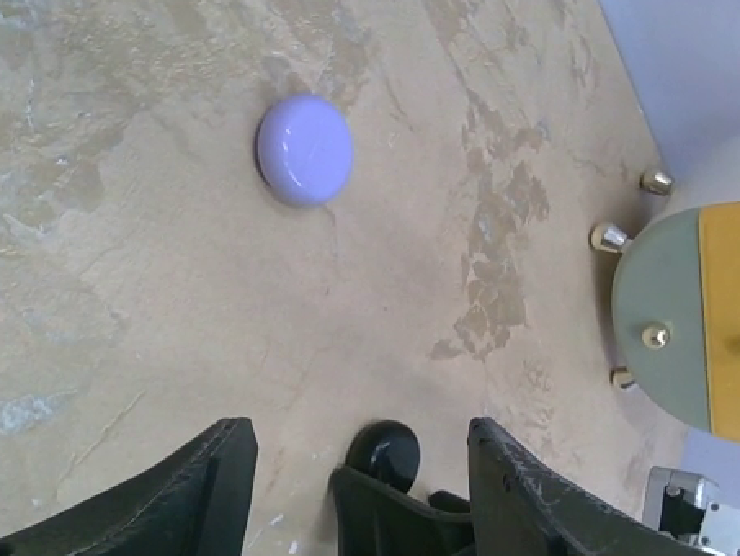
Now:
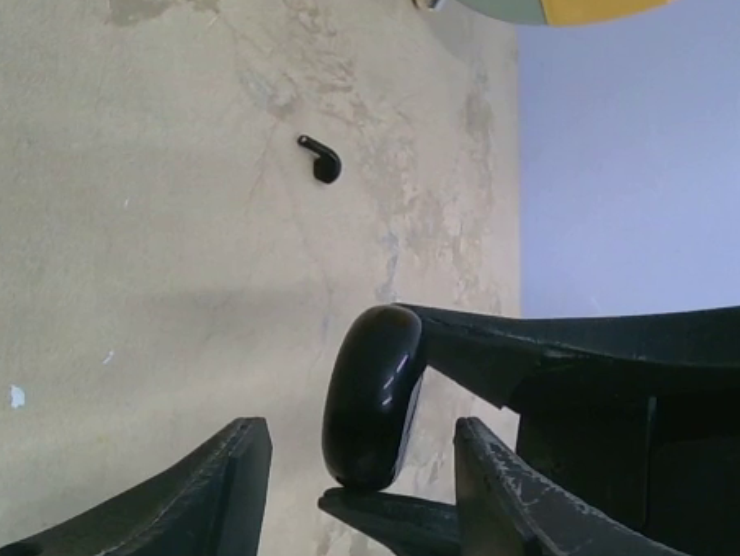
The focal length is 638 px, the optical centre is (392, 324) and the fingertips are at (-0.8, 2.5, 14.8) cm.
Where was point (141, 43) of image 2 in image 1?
[438, 370]
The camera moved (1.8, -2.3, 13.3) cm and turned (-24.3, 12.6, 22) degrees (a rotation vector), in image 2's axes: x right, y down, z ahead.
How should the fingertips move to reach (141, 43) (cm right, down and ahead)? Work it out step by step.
Match in image 1: (438, 370)
Lens distortion: small
Without the rotation = (438, 370) rotated by (24.3, -12.6, -22) degrees = (257, 101)
Parallax in x = 257 - 141 = 116 px
Pixels from centre = 257 - 392 = -135 px
Depth = (focal length · move right - pixels from centre · move ahead) / parallax = (638 · 1.8 - (-135) · 13.3) / 116 = (1148.4 - (-1795.5)) / 116 = 2943.9 / 116 = 25.4 cm
Right of the camera ≈ -10.1 cm
Down from the camera ≈ -11.3 cm
From the fingertips = (right, down, depth) - fingertips = (-10.1, -11.3, 25.4) - (-0.8, 2.5, 14.8) = (-9.3, -13.8, 10.6) cm
Between the fingers? no
